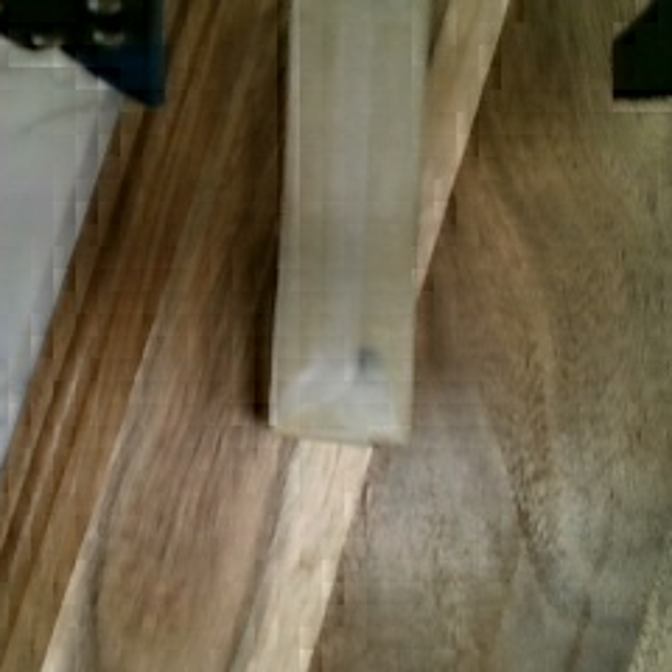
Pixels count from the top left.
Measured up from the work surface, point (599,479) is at 1.5 centimetres.
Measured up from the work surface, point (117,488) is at 1.5 centimetres.
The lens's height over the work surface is 24.0 centimetres.
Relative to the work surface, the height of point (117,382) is 1.5 centimetres.
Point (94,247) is 1.5 centimetres above the work surface.
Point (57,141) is 0.0 centimetres above the work surface.
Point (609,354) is 1.6 centimetres above the work surface.
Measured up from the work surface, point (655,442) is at 1.5 centimetres.
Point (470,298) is 1.6 centimetres above the work surface.
